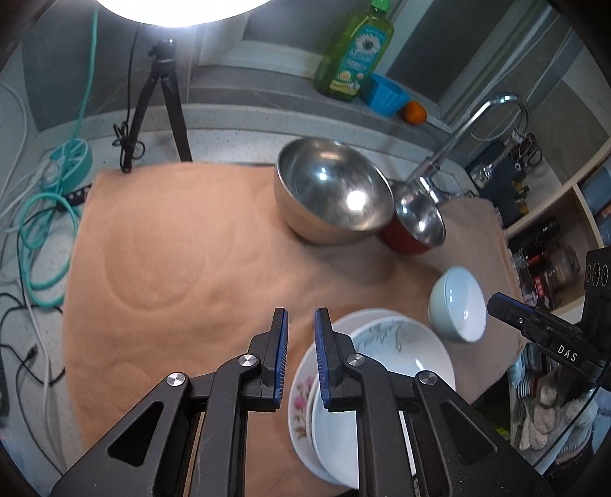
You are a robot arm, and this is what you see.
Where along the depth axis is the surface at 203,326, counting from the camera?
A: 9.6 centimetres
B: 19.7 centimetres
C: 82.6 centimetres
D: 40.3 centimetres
B
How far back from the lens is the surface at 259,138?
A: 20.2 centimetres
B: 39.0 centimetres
B
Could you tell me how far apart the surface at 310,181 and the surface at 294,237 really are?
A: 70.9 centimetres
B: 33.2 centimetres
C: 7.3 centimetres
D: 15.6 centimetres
C
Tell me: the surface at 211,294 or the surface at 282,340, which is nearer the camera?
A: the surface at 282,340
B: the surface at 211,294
A
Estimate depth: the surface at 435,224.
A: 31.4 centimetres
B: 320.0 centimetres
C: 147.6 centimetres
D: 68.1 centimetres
A
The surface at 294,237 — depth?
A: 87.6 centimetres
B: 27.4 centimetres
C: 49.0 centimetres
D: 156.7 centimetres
B
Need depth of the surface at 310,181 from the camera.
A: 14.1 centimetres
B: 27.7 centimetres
B
